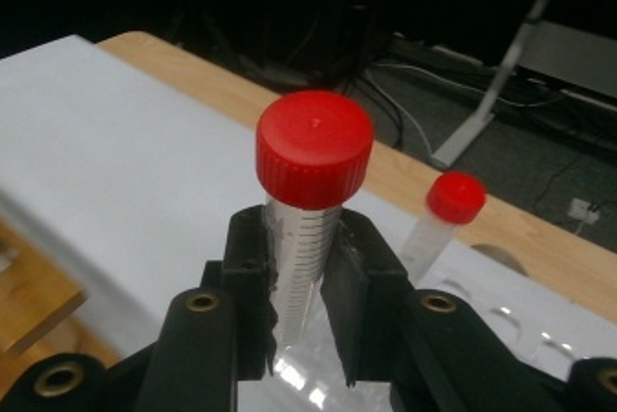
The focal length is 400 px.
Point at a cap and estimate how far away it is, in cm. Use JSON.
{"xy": [456, 196], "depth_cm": 15.8}
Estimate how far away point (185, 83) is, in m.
0.488
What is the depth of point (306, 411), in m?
0.221
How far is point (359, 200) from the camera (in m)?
0.336
